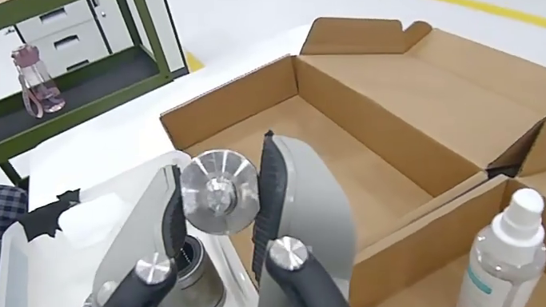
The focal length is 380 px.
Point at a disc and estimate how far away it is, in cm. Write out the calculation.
Pixel: (214, 193)
Edge pixels: (218, 149), (222, 235)
Size in the image = sqrt((222 - 218)^2 + (235 - 149)^2) = 86 px
Physical size ≈ 2.8 cm
Depth = focal length * physical size / size in the image = 380 * 2.8 / 86 = 12.4 cm
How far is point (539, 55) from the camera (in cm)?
149.6
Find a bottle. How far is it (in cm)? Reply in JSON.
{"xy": [501, 273], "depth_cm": 21.6}
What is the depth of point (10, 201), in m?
0.738
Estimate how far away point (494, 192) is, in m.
0.297
